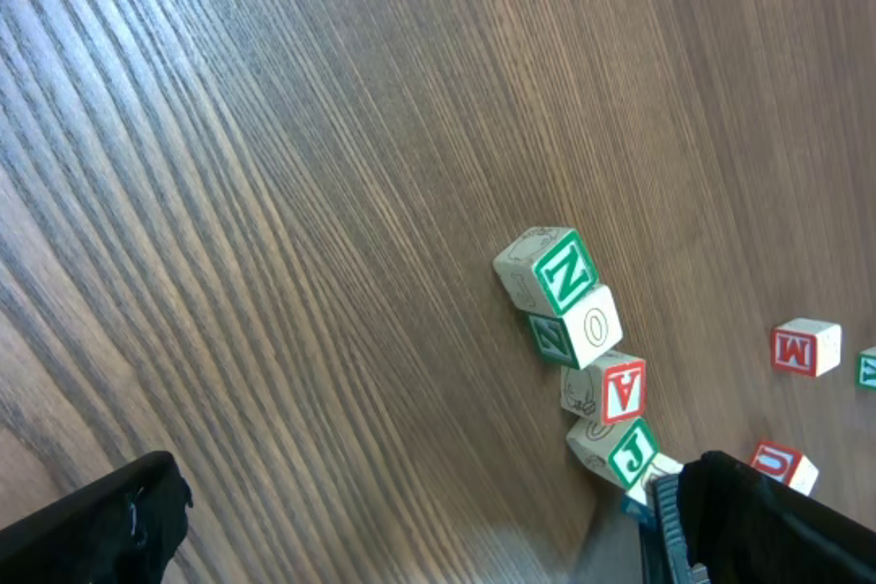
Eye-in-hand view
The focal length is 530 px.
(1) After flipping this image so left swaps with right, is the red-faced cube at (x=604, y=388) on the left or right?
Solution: Left.
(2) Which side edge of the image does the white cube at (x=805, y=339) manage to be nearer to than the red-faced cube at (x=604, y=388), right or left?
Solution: Right.
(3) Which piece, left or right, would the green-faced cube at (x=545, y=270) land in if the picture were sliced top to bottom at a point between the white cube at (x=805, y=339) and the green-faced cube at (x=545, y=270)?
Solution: Left.
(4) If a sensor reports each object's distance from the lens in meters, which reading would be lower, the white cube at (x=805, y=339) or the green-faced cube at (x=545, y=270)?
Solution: The green-faced cube.
